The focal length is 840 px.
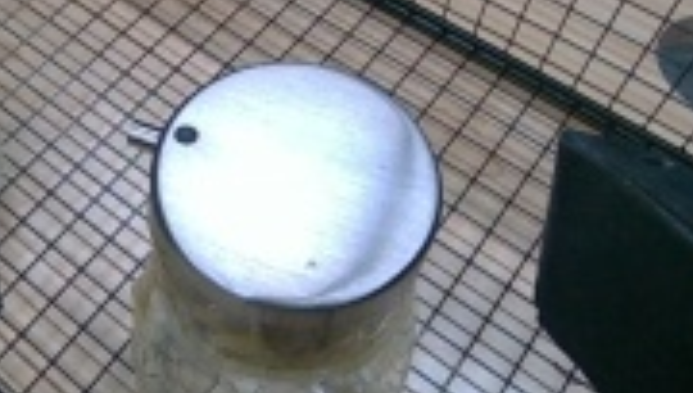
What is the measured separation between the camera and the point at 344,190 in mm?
145

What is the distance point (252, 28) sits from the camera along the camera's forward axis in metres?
0.301

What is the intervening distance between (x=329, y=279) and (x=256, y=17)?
188 mm

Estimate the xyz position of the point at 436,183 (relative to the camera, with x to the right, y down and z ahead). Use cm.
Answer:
(1.5, -0.3, 14.9)

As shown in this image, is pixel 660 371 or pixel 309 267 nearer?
pixel 660 371

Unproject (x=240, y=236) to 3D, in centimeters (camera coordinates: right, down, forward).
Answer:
(-1.8, 0.7, 13.8)

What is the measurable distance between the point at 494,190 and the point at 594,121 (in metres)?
0.047

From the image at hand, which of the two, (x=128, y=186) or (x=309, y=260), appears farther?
(x=128, y=186)

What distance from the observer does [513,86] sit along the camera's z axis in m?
0.303

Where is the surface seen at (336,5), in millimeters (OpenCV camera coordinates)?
(-4, -72, 314)

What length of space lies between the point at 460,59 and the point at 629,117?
0.192ft

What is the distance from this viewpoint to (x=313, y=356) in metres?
0.148

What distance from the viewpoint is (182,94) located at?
284 millimetres

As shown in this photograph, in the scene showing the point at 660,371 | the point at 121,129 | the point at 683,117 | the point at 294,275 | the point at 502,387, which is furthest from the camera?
the point at 683,117

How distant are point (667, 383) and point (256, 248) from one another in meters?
0.071

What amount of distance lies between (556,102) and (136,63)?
146 mm

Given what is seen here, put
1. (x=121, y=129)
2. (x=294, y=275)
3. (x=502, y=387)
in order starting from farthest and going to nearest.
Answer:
(x=121, y=129) > (x=502, y=387) > (x=294, y=275)

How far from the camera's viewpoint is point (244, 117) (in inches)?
5.92

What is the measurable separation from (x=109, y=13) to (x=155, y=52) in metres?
0.027

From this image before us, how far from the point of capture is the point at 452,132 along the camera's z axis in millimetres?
289

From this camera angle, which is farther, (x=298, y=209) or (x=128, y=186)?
(x=128, y=186)

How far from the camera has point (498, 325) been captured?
258 millimetres

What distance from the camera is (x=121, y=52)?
11.42 inches
